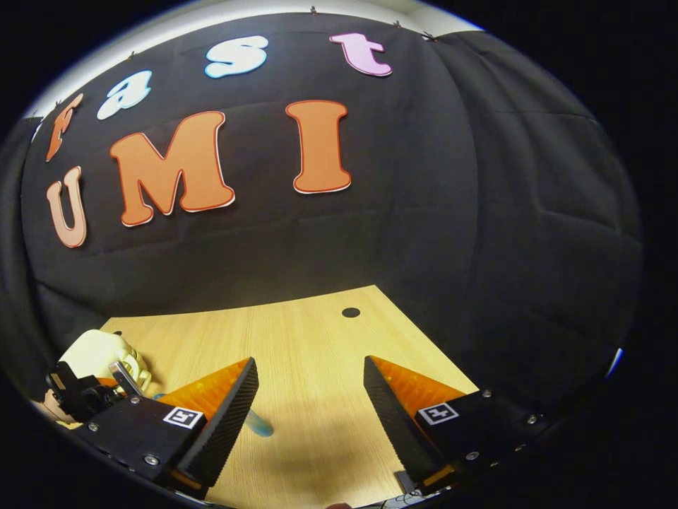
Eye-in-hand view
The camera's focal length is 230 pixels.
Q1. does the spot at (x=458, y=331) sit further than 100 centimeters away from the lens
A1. No

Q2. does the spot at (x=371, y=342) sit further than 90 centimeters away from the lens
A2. No

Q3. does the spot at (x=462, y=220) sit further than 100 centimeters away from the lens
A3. No

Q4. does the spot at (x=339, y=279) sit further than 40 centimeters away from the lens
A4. Yes

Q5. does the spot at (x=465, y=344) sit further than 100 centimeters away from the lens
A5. No

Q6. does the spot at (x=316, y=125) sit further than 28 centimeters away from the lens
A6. Yes

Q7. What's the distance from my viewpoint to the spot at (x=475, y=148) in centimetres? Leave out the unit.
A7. 48.6

